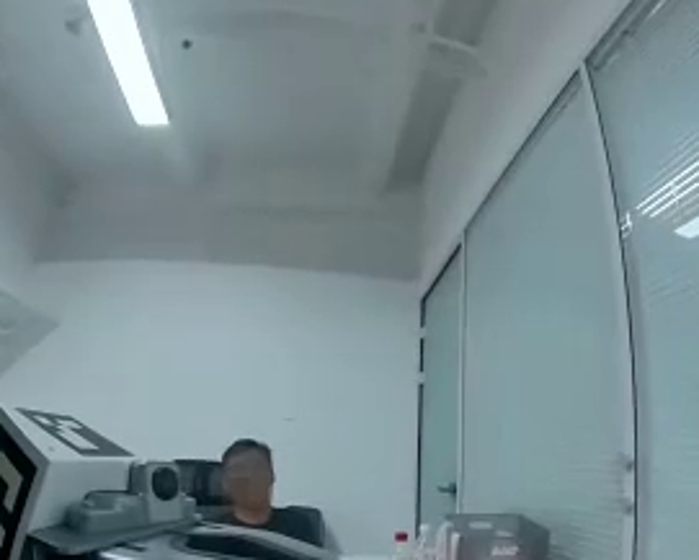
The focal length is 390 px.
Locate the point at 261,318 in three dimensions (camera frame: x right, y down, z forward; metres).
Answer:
(-0.617, 0.255, 2.798)

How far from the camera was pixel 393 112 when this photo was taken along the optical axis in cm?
268.1

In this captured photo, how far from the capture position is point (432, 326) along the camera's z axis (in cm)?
255.2

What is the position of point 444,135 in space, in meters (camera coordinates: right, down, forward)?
(0.629, -1.036, 2.770)

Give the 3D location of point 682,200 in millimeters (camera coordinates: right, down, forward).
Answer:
(667, -218, 661)

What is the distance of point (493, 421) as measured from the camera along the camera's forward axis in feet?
4.393

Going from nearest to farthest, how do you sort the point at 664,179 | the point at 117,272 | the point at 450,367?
1. the point at 664,179
2. the point at 450,367
3. the point at 117,272

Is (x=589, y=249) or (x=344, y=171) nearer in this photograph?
(x=589, y=249)

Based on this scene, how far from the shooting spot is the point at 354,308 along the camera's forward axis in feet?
9.420

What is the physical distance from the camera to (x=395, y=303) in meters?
2.913

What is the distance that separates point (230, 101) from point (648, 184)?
8.879 ft

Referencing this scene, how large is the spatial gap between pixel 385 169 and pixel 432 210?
582mm

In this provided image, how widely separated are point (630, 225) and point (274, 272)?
2.455 meters

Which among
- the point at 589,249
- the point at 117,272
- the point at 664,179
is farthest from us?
the point at 117,272

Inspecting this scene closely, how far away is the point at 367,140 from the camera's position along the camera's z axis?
305.8 cm

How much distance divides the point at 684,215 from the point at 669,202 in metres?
0.061

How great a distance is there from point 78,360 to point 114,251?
0.837m

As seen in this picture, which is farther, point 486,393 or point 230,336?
point 230,336

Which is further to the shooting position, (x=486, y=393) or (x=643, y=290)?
(x=486, y=393)

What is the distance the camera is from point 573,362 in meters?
0.923

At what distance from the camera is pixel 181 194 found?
320.0 cm

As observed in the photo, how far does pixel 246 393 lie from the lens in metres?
2.569

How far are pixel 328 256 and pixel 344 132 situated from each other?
925mm
